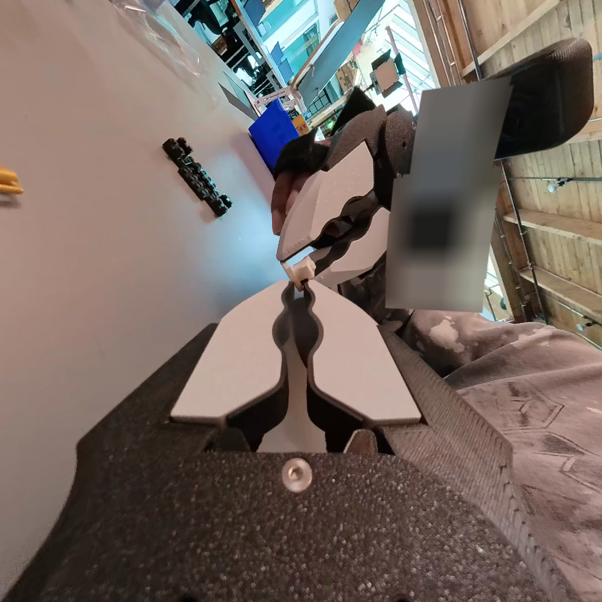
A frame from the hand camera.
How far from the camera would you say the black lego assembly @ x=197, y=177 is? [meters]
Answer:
0.265
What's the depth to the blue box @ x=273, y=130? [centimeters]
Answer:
62.6
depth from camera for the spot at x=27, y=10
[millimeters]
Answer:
170
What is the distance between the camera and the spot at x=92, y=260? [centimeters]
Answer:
13.4
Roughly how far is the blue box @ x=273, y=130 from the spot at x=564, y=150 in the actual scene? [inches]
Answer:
175.0
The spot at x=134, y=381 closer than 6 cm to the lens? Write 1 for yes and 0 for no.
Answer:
0
